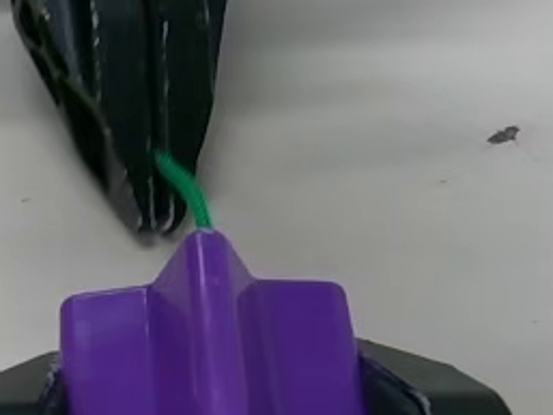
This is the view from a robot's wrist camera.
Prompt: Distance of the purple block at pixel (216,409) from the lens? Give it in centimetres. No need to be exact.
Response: 7 cm

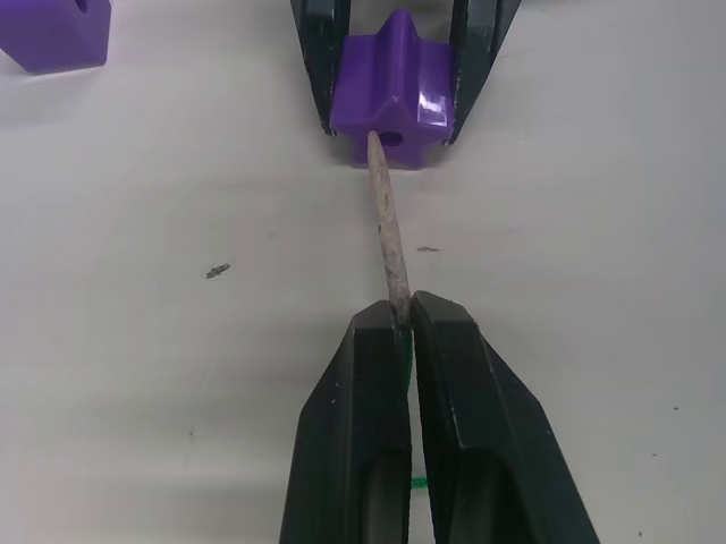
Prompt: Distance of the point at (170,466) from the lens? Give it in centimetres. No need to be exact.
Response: 12 cm

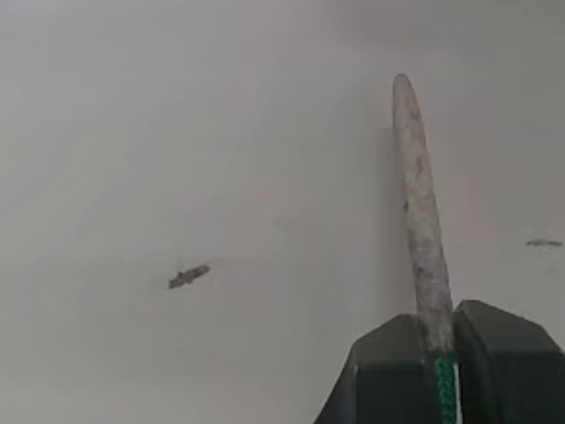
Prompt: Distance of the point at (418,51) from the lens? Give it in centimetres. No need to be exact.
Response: 14 cm

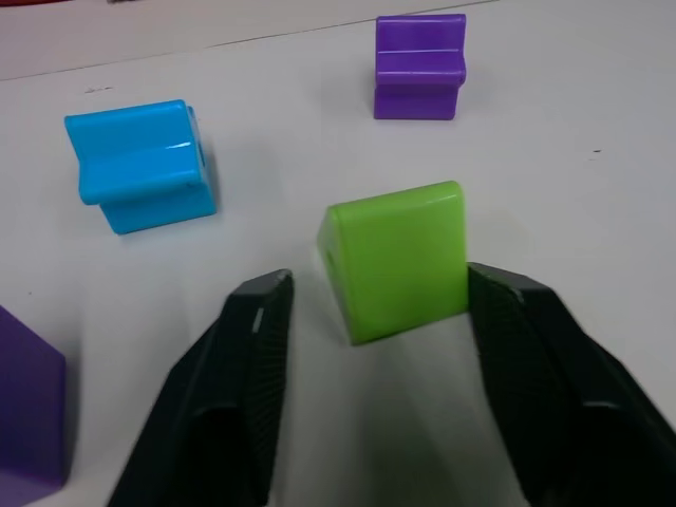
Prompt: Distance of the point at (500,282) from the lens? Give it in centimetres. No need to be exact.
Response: 9 cm

